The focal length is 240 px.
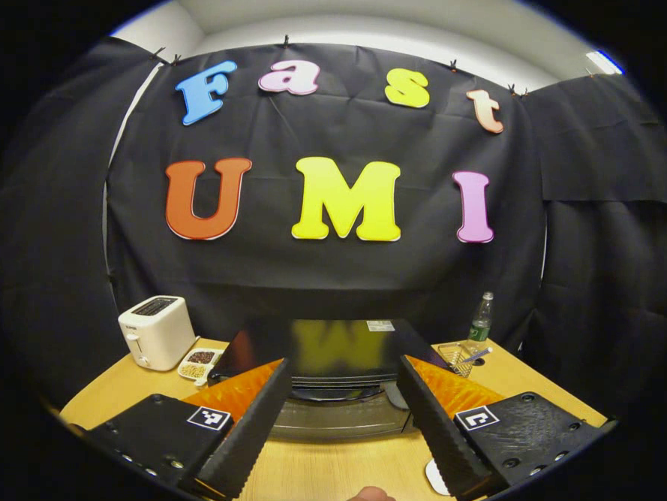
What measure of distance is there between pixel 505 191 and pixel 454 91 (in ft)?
1.740

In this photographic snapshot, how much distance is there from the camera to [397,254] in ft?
2.273

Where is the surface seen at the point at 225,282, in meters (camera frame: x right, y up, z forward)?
(-0.326, -0.107, 0.663)

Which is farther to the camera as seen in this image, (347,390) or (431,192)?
(431,192)

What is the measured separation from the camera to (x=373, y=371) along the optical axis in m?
0.248

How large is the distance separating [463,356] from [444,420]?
558 millimetres

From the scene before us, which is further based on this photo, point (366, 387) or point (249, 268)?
point (249, 268)

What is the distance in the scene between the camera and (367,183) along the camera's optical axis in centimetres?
68.5

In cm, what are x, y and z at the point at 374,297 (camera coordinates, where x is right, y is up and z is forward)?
(12.0, -15.7, 69.3)

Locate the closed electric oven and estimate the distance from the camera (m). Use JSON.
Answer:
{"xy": [328, 373], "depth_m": 0.245}

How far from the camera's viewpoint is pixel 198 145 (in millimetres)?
622

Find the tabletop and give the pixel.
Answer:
(97, 390)

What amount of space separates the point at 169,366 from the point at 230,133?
0.761 metres

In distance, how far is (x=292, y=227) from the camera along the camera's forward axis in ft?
2.207

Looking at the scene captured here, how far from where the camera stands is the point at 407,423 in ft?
0.763

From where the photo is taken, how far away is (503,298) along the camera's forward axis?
70.0cm

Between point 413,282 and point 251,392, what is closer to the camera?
point 251,392

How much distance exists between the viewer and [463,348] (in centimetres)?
52.9

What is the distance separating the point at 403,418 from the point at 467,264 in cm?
63.3
